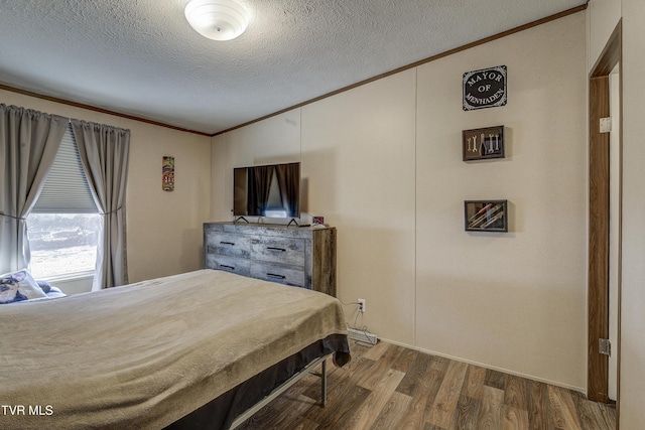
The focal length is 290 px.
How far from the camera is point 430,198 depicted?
261 centimetres

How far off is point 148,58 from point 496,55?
2825mm

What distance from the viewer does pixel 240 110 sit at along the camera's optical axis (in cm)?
363

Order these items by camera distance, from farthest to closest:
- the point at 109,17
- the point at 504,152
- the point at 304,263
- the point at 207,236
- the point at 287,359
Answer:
1. the point at 207,236
2. the point at 304,263
3. the point at 504,152
4. the point at 109,17
5. the point at 287,359

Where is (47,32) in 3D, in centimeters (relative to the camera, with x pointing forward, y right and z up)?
(202, -191, 127)

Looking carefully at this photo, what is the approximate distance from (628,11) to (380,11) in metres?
1.27

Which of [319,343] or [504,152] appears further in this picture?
[504,152]

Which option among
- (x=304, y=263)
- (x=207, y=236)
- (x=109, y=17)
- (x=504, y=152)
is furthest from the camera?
(x=207, y=236)

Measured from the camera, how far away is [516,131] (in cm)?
225

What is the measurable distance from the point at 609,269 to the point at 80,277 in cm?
484

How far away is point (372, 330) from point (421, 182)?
156 cm

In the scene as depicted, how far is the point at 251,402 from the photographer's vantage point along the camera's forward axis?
1.34 metres

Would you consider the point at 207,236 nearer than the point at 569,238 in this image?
No

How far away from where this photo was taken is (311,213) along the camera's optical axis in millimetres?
3410

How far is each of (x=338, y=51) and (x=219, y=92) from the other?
4.59 feet

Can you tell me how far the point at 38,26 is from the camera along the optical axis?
1.96m

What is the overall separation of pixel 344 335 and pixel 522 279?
1.46 meters

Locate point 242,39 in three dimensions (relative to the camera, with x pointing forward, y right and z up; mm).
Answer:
(2197, -606, 1326)

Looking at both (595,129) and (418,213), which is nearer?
(595,129)

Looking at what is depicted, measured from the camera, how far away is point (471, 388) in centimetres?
211

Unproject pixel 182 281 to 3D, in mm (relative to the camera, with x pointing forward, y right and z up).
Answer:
(2250, -1081, -515)

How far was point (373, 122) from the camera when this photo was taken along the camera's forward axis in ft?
9.66

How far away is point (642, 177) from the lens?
1.19m
